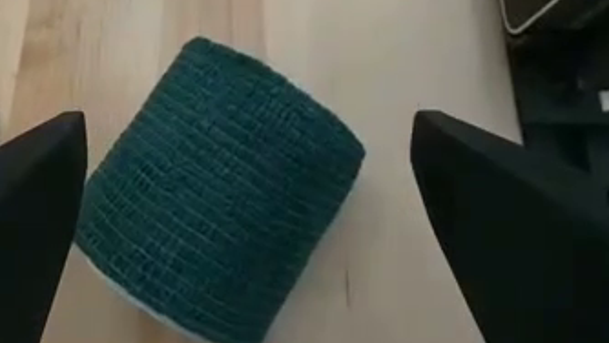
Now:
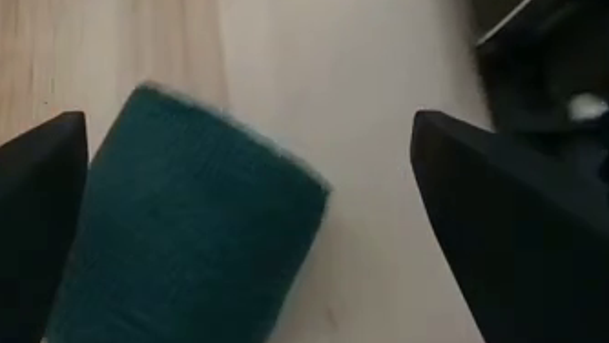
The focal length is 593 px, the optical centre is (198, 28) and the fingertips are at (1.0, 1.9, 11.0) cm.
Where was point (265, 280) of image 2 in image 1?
[291, 241]
